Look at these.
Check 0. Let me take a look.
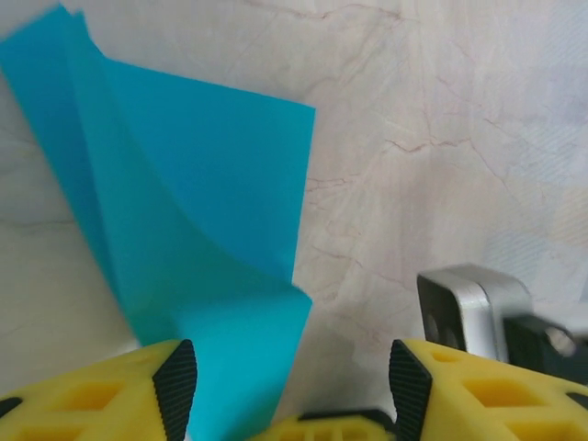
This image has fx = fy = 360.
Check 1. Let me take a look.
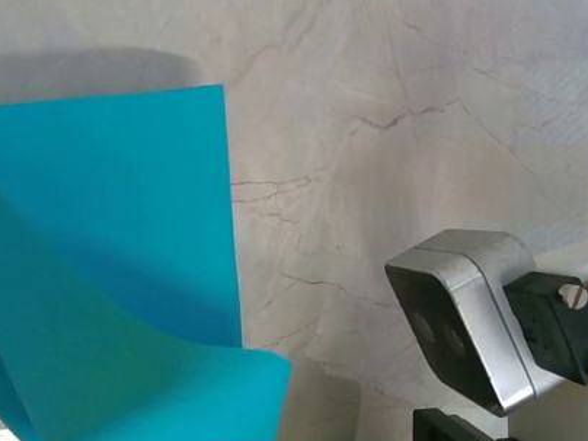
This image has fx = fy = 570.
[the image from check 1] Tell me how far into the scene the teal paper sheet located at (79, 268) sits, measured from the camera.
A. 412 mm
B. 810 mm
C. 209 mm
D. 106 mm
D
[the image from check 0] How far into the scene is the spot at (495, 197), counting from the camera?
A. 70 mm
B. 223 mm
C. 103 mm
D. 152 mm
B
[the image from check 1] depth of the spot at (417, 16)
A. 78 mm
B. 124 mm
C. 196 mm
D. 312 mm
C
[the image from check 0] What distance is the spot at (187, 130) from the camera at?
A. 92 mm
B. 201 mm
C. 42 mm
A
